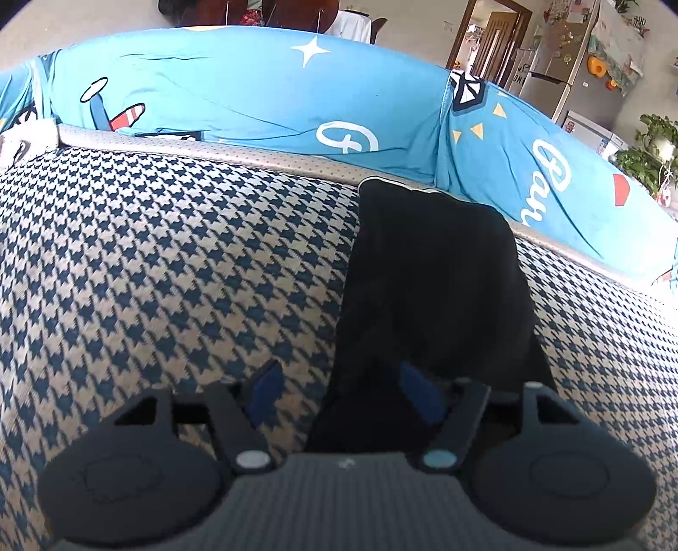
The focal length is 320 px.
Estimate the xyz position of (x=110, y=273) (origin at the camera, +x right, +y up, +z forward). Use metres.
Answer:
(-0.182, 0.015, 0.195)

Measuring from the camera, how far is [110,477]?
4.4cm

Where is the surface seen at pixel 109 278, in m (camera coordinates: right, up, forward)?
(-0.180, 0.011, 0.191)

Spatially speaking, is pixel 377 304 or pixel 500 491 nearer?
pixel 500 491

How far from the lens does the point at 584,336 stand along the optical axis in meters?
0.275

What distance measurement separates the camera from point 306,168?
351 mm

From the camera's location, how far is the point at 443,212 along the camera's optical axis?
0.298m

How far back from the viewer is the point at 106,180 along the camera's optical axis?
26.3 centimetres

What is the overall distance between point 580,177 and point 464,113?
21.4 centimetres

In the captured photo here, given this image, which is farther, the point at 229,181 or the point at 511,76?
the point at 511,76

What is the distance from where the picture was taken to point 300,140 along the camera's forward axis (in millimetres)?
358

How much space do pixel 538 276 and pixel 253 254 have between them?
12.33 inches

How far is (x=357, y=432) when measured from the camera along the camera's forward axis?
5.93 inches

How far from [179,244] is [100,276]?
0.073 meters

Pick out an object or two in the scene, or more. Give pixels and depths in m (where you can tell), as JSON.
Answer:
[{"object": "plant", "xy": [648, 148]}, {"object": "long black garment", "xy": [436, 271], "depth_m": 0.251}, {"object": "houndstooth cushion", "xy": [169, 271], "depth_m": 0.212}, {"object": "fridge", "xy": [563, 63], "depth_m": 1.382}, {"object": "blue printed cover", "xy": [254, 98], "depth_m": 0.331}]

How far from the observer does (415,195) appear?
30.4cm

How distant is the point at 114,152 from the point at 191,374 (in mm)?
352
